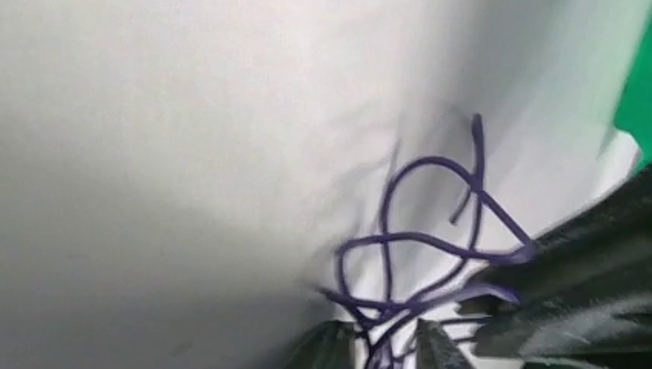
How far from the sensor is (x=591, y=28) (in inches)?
10.19

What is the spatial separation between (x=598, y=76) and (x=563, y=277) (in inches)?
7.09

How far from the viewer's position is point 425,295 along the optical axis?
0.195 meters

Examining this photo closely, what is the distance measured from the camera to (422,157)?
155 mm

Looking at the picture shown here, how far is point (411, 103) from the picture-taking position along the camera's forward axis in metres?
0.139

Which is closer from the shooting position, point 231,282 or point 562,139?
point 231,282

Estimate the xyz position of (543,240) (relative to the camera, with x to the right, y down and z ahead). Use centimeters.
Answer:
(5.7, 1.4, 16.8)

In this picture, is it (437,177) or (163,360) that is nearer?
(163,360)

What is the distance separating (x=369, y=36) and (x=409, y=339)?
0.320 ft

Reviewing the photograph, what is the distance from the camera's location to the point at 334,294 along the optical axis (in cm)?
13.9

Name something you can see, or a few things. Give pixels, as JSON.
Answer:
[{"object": "cables", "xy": [411, 246]}]

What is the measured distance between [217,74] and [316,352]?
0.175 ft

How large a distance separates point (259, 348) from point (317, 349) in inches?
0.43

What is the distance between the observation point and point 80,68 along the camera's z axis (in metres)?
0.069

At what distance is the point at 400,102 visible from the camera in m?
0.134

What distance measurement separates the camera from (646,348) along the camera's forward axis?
6.75 inches

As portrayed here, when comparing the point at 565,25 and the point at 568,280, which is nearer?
the point at 568,280

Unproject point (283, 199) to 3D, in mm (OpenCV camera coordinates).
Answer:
(-7, 3, 110)
